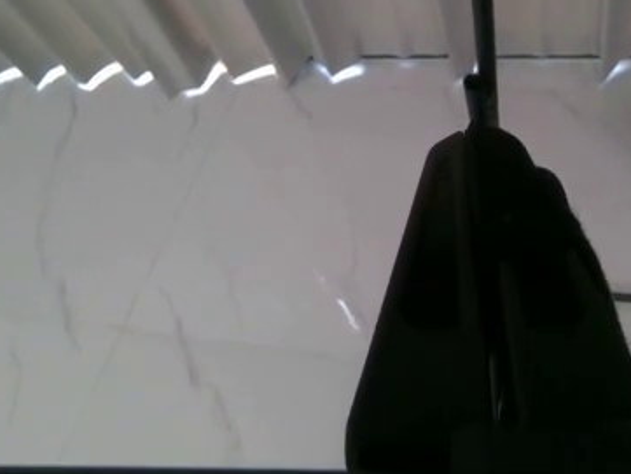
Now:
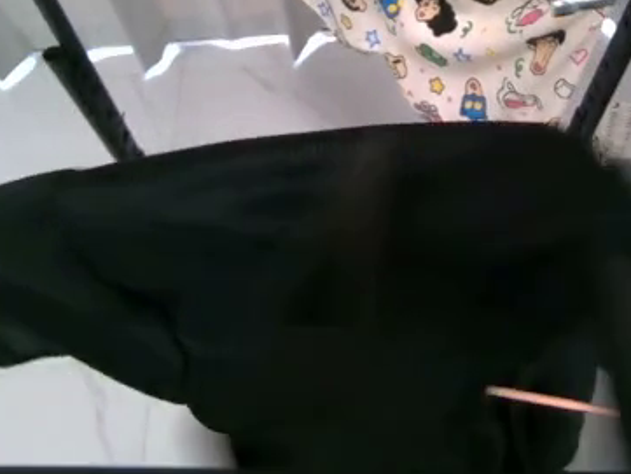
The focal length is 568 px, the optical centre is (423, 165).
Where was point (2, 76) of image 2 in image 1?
[332, 77]
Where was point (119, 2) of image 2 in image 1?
[452, 17]
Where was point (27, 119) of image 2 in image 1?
[352, 118]
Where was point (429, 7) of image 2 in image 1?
out of view
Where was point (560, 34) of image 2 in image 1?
out of view
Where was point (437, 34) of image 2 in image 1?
out of view
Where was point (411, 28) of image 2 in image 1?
out of view
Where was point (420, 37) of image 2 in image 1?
out of view
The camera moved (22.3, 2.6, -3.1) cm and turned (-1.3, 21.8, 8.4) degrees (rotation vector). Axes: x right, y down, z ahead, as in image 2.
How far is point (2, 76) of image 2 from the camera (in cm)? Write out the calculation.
In image 1: (332, 77)
Lens distortion: too large to triangulate
Depth by eye ≈ 145.9 cm
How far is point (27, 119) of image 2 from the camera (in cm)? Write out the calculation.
In image 1: (352, 118)
Lens distortion: too large to triangulate
Depth by eye ≈ 143.0 cm
